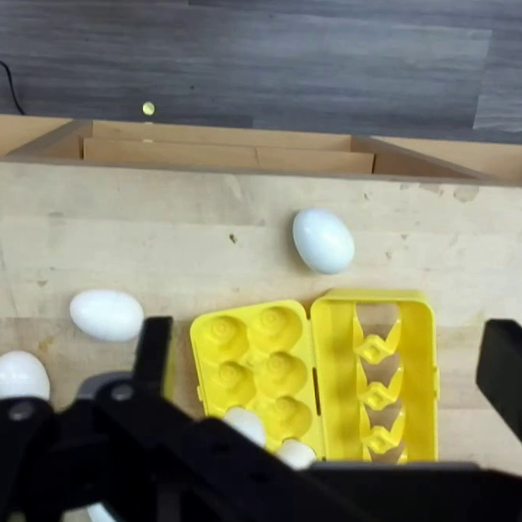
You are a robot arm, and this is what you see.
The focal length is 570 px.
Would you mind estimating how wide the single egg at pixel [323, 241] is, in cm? 4.6 centimeters
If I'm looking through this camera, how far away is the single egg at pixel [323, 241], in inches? 18.7 inches
